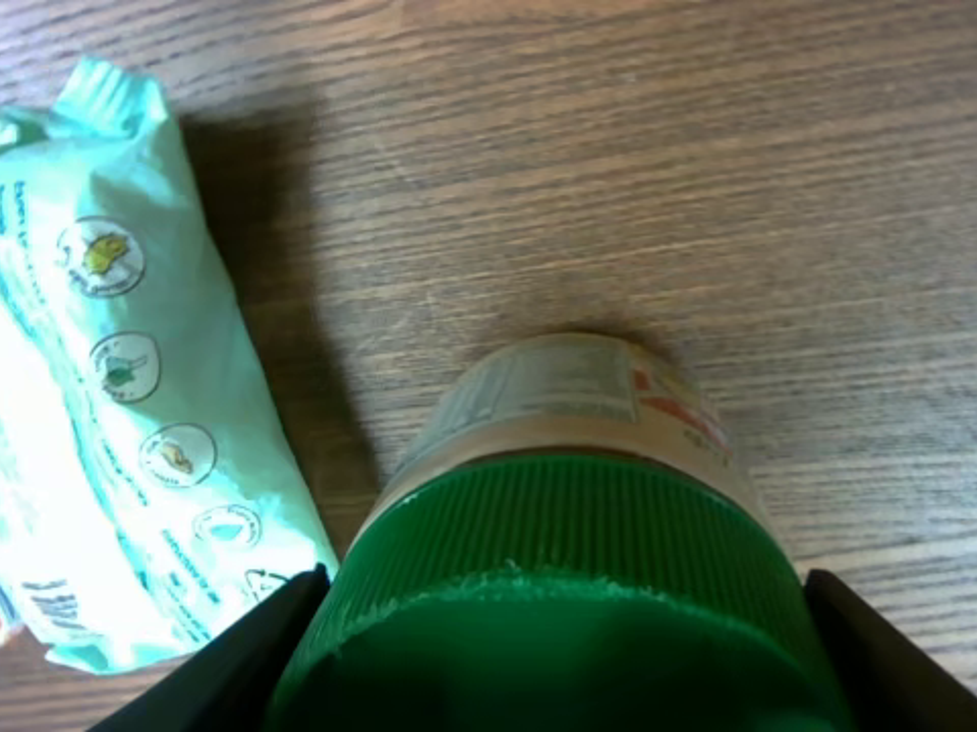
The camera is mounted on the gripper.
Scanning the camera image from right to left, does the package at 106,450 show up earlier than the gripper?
no
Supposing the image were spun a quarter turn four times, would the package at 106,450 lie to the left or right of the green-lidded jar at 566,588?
left
